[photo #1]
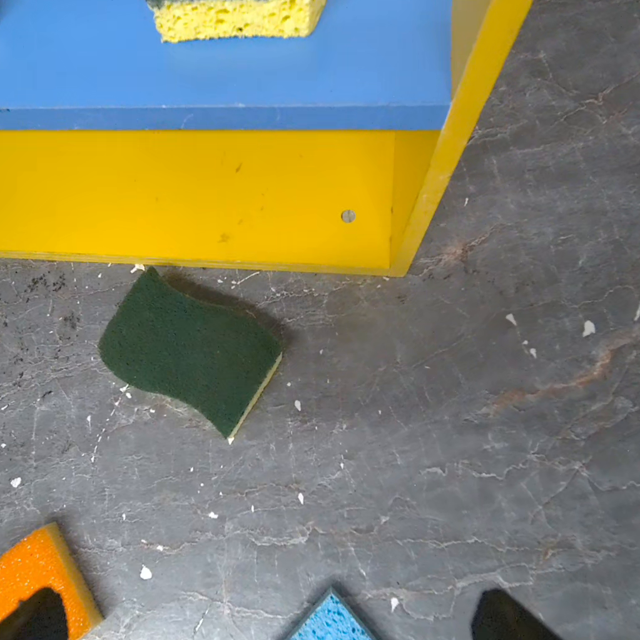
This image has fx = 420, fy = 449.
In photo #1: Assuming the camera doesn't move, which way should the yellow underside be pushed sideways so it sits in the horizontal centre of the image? right
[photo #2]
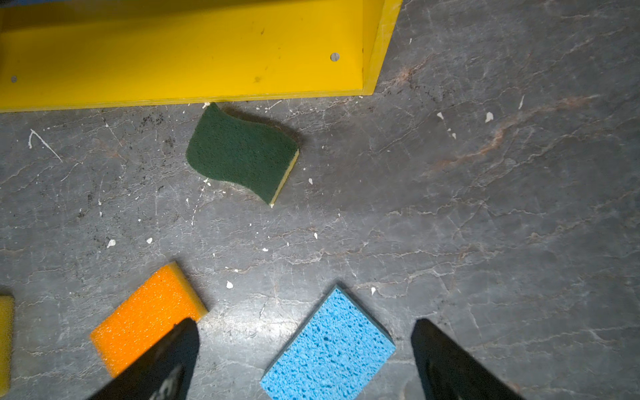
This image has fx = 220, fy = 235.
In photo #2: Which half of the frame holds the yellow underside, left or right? left
